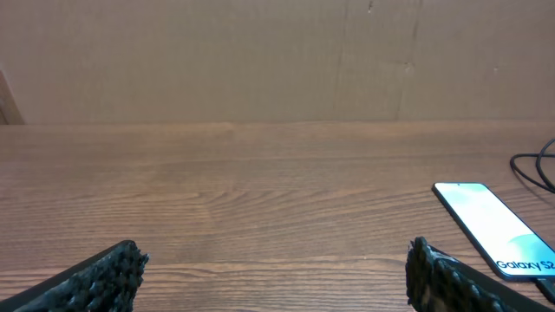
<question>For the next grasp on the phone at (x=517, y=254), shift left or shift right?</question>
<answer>right</answer>
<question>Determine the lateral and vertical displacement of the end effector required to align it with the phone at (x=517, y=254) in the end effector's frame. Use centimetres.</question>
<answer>25.6 centimetres right, then 15.3 centimetres down</answer>
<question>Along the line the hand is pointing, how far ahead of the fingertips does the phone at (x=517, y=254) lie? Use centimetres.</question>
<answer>15.2 centimetres</answer>
